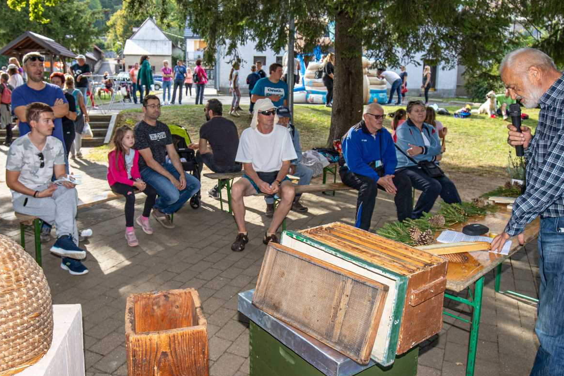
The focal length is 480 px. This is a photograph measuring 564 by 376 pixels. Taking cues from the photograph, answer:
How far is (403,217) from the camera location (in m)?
6.04

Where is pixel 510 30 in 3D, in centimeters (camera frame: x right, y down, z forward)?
(366, -259, 838)

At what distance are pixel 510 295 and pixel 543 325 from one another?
2.11 metres

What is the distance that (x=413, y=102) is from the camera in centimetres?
618

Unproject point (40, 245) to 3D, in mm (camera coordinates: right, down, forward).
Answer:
(-2581, 622, 4878)

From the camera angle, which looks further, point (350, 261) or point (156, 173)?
point (156, 173)

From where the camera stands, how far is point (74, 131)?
30.1ft

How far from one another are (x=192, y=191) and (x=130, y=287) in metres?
1.83

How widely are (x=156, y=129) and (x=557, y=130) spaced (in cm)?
431

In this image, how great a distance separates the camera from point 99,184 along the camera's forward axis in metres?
8.36

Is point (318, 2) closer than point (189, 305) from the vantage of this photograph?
No

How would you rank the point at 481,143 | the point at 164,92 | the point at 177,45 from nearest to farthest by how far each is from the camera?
the point at 481,143
the point at 164,92
the point at 177,45

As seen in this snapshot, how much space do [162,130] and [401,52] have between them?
768 centimetres

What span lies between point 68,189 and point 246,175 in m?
2.08

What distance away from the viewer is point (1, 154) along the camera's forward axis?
10697 millimetres

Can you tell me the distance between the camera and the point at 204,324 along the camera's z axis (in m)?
2.30

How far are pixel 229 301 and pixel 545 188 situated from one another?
2708 millimetres

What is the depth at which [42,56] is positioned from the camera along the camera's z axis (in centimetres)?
578

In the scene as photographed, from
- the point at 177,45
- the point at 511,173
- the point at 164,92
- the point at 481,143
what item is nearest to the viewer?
the point at 511,173

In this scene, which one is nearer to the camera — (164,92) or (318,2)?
(318,2)

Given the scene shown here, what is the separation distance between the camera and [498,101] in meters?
21.0

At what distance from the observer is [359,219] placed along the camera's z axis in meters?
5.92

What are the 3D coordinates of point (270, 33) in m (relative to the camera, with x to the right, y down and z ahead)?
(-0.24, -2.91, 8.98)
